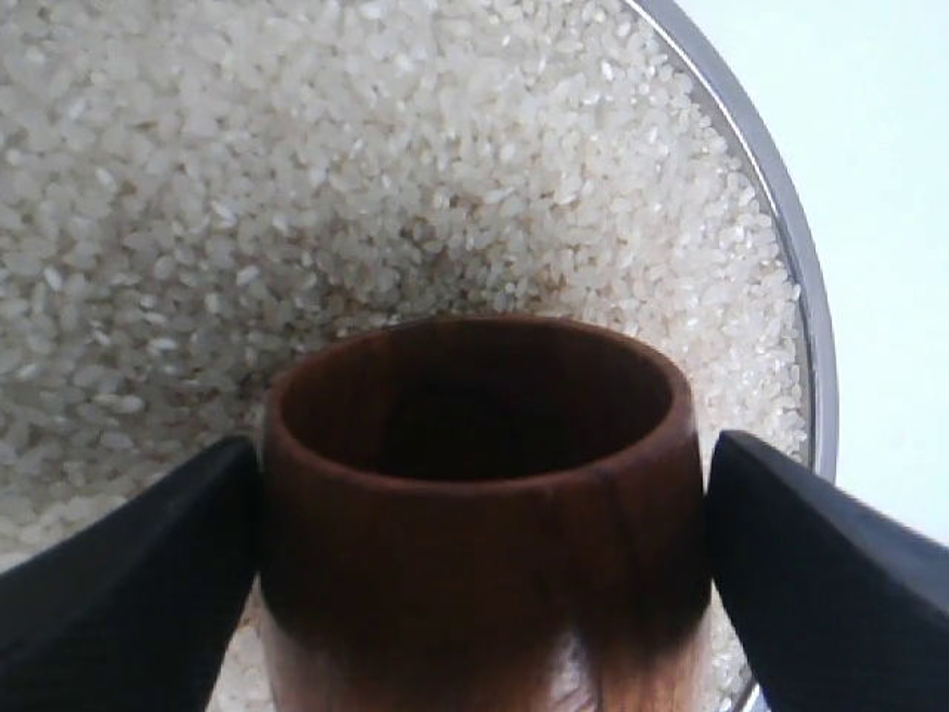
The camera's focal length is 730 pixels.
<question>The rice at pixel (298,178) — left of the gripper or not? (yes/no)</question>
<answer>yes</answer>
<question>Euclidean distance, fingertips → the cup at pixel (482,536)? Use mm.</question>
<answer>around 39 mm</answer>
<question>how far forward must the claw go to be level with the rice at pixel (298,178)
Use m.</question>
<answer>around 0.029 m</answer>
